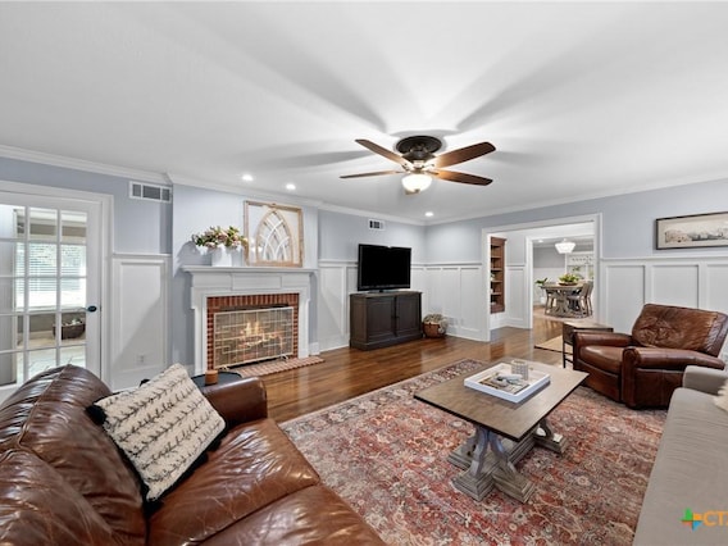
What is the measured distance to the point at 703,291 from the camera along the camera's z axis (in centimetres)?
327

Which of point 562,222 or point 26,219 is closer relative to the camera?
point 26,219

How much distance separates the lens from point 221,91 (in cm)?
193

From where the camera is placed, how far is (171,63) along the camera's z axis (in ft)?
5.57

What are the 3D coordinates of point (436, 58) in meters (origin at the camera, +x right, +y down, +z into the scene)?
(0.38, -1.11, 1.55)

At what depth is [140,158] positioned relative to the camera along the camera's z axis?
3076 mm

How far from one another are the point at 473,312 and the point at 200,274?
448cm

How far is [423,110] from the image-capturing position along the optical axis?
2.03 metres

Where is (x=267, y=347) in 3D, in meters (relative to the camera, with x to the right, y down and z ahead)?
(-1.32, 1.03, 4.28)

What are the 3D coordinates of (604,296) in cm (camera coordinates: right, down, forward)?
(331, 32, 400)

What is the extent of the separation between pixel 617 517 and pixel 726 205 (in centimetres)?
372

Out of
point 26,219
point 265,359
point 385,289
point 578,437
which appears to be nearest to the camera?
point 578,437

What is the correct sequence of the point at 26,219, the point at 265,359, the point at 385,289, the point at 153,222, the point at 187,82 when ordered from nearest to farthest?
1. the point at 187,82
2. the point at 26,219
3. the point at 153,222
4. the point at 265,359
5. the point at 385,289

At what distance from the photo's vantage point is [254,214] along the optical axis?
13.8 ft

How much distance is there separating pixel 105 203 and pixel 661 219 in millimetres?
6330

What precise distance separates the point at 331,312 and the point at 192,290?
2.04 m

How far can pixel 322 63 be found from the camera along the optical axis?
164cm

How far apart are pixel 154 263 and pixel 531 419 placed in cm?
392

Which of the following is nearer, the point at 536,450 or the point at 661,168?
the point at 536,450

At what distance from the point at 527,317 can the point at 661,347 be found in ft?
12.3

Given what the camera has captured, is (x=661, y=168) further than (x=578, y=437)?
Yes

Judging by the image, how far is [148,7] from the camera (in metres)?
1.35

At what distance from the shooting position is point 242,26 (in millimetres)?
1427
